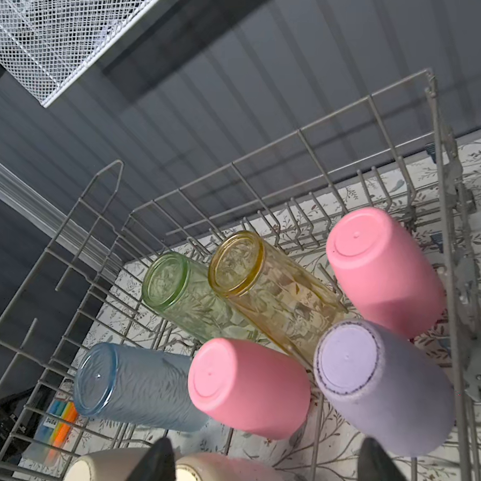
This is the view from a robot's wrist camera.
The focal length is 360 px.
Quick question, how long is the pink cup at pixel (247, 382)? 4.6 in.
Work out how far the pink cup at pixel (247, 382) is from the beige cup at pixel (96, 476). 6.2 in
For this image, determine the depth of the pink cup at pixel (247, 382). Roughly 11.9 in.
